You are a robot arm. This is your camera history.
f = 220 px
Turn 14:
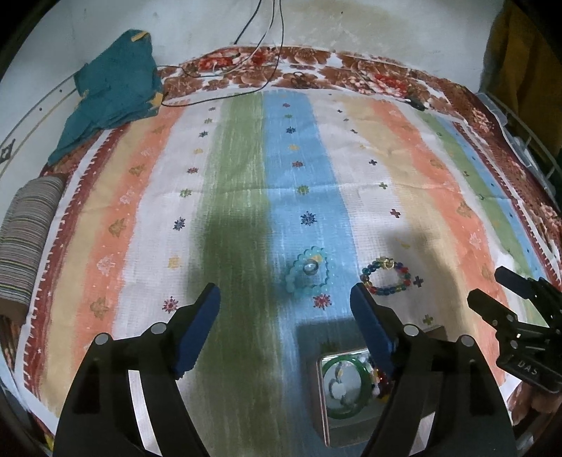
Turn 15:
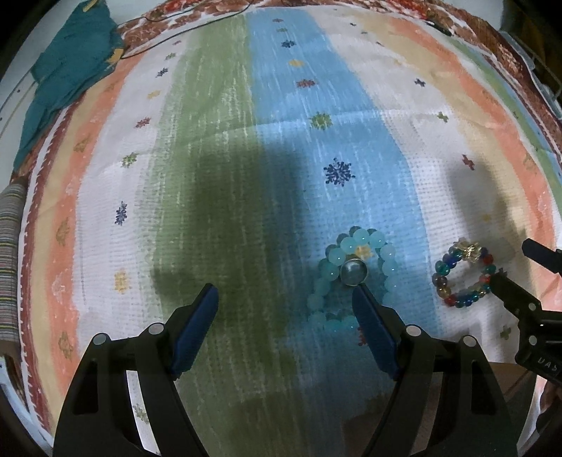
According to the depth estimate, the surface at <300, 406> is 10.8 cm from the camera.
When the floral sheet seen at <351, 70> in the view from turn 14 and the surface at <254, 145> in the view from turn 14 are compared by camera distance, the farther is the floral sheet seen at <351, 70> in the view from turn 14.
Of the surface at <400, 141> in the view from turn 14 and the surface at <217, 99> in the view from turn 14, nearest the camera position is the surface at <400, 141> in the view from turn 14.
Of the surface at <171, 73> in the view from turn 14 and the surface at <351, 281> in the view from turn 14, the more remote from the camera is the surface at <171, 73> in the view from turn 14.
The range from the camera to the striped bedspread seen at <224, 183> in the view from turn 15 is 15.9 cm.
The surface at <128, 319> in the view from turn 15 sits 12.8 cm from the camera.
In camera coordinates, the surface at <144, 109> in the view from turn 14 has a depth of 48.3 cm.
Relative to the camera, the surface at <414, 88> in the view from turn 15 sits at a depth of 18.0 cm.
